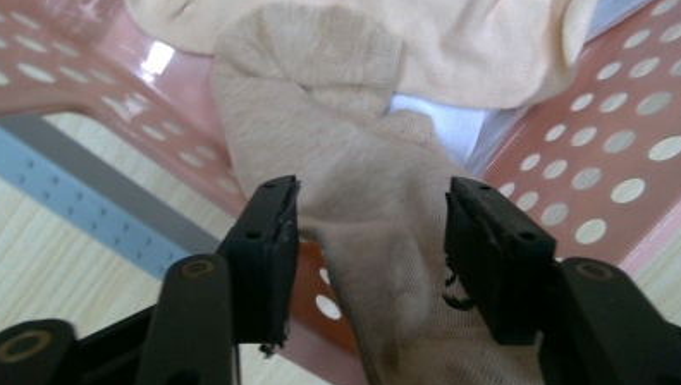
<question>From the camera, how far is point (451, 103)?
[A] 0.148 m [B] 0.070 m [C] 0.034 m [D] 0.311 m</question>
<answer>A</answer>
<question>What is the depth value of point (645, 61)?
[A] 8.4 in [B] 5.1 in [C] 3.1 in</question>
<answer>B</answer>
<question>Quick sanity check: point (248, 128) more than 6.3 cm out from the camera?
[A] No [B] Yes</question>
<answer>B</answer>
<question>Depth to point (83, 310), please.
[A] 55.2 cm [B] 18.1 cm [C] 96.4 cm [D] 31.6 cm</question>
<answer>B</answer>
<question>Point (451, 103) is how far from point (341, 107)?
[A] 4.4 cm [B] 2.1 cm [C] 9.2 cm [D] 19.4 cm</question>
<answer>A</answer>
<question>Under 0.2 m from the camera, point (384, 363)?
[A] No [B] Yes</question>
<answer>B</answer>
